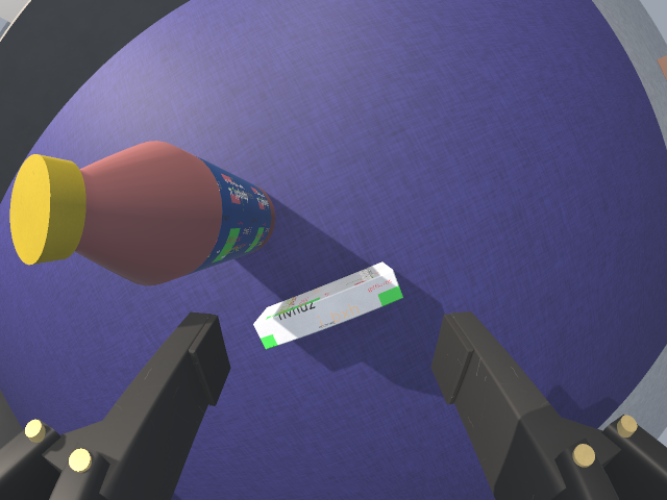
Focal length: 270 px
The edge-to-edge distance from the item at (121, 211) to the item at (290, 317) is 0.05 meters.
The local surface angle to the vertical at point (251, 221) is 0°.
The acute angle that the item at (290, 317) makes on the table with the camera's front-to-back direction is 65°.
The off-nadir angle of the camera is 5°.
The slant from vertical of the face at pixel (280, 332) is 90°.
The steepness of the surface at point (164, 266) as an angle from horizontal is 64°.
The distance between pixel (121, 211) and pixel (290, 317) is 0.14 meters.
